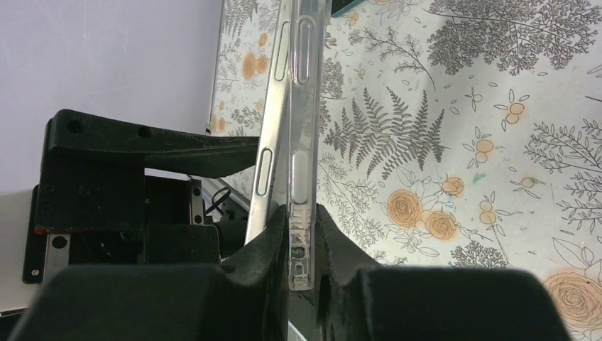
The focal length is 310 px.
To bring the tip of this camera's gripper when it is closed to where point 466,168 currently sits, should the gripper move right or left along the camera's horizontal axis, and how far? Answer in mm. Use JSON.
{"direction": "right", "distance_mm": 145}

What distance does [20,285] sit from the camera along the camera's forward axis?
0.488 ft

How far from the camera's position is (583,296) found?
21.6cm

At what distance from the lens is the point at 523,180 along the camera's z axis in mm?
239

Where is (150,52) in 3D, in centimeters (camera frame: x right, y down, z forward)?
(-31.4, -24.8, 62.5)

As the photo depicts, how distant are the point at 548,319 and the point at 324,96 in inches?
15.18

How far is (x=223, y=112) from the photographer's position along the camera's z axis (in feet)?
1.99

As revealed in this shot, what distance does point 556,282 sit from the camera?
22.7 cm

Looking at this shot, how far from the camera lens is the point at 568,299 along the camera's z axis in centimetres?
22.2

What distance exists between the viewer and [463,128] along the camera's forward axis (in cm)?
27.1

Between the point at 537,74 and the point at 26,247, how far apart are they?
0.34 metres

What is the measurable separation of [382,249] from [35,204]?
0.986 ft

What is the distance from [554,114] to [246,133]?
43.2 centimetres

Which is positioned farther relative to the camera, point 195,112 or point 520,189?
point 195,112

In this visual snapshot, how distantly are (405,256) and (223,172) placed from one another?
21.5 centimetres

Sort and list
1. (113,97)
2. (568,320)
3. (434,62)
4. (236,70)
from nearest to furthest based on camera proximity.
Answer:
(568,320) → (434,62) → (236,70) → (113,97)

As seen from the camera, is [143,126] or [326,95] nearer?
[143,126]

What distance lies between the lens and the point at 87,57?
1.844 feet

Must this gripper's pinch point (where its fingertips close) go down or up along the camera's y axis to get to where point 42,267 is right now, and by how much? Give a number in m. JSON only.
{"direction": "down", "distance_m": 0.029}

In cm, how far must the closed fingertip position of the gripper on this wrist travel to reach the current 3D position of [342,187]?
23.7

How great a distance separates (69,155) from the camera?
15.8cm

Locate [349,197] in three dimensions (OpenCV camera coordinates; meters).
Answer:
(0.055, 0.028, 0.374)

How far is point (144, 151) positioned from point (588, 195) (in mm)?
289

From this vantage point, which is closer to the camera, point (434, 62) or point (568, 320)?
point (568, 320)

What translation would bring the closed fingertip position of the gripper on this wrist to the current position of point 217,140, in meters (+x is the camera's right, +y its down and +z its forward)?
(-0.048, -0.037, 0.024)

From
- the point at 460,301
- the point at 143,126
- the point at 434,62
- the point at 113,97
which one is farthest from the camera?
the point at 113,97

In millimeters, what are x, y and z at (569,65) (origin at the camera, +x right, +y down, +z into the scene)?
(188, -77, 215)
